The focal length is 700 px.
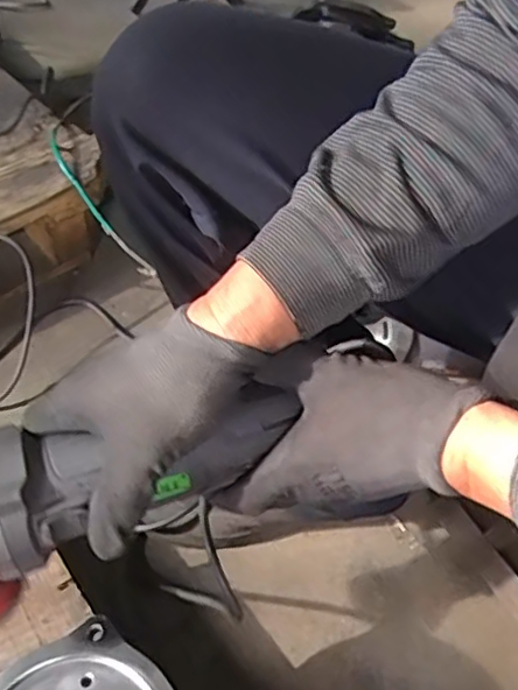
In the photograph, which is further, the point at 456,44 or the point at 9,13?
the point at 9,13

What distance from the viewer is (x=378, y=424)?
36.3 centimetres

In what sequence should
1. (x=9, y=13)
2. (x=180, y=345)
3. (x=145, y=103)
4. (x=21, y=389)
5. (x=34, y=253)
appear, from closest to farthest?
(x=180, y=345) < (x=145, y=103) < (x=21, y=389) < (x=34, y=253) < (x=9, y=13)

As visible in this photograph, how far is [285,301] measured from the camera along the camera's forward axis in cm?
36.6

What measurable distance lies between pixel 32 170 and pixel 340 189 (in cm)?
63.0

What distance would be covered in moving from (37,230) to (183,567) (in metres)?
0.467

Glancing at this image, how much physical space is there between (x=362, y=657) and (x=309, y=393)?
0.372 m

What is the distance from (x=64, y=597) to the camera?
0.556 metres

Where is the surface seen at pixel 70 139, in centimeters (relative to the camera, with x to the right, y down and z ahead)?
(-25.7, -28.1, 91.4)

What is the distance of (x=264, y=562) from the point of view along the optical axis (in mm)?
707

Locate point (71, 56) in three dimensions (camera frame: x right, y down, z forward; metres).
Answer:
(-0.360, -0.557, 1.284)

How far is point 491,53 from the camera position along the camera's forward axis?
0.352 metres

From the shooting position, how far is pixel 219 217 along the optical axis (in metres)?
0.426

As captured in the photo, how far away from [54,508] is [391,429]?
0.181 m

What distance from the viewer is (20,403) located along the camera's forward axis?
80.0cm

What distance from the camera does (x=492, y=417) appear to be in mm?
355

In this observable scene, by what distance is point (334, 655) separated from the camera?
653mm

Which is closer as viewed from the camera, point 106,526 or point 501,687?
point 106,526

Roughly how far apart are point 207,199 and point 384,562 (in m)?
0.445

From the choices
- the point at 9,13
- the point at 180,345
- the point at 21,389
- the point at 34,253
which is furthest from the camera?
the point at 9,13

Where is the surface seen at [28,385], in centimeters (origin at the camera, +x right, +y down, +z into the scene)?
(-27.5, 4.8, 81.2)

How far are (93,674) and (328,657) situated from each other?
0.274m

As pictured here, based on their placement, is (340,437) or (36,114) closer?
(340,437)
